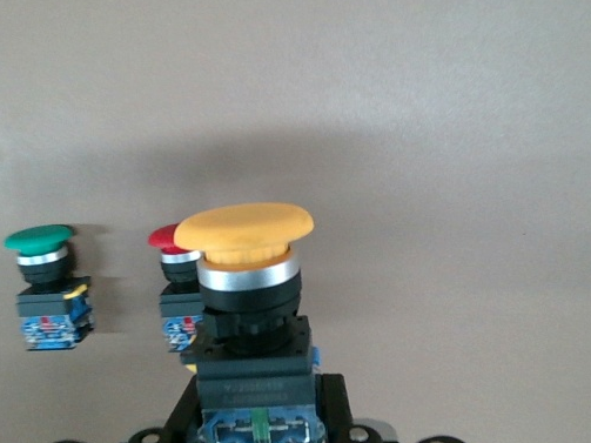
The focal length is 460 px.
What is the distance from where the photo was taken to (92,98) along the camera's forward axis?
28.8cm

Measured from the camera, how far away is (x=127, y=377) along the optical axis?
330 mm

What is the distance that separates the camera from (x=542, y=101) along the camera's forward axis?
265 millimetres

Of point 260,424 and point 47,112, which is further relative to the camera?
point 47,112

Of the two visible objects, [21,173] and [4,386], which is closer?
[21,173]

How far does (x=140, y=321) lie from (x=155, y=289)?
0.028 meters

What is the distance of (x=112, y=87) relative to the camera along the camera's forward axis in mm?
285

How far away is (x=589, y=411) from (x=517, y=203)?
15.6 centimetres

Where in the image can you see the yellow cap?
(243, 229)

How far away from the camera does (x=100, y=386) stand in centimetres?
33.3

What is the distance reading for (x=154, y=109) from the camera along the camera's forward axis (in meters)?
0.286

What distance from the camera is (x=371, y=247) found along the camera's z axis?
0.961 feet

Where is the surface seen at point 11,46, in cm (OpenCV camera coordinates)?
(-17.8, -11.0, 28.5)

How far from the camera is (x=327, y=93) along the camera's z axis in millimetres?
275

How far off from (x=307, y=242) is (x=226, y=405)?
174 millimetres

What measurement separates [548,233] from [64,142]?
0.314 meters

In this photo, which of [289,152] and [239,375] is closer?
[239,375]

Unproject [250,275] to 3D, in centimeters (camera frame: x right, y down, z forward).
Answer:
(-1.2, 1.5, 12.2)
